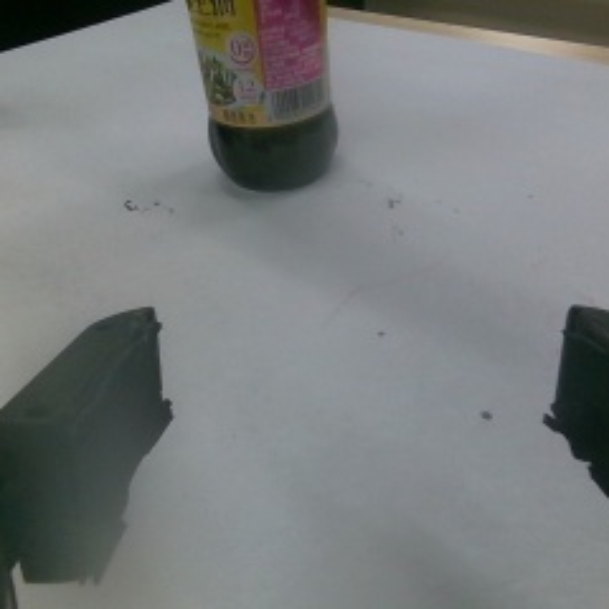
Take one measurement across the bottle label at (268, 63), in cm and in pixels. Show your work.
Physical size ≈ 5.7 cm
Edges: (199, 63), (326, 63)
Apparent size = 326 - 199 = 127 px
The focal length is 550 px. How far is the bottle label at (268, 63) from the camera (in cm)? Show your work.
Depth = focal length * physical size / apparent size = 550 * 5.7 / 127 = 24.7 cm
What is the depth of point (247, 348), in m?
0.199
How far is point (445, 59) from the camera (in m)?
0.417
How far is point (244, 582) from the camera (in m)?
0.137
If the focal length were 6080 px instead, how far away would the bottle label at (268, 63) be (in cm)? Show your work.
Depth = focal length * physical size / apparent size = 6080 * 5.7 / 127 = 272.9 cm
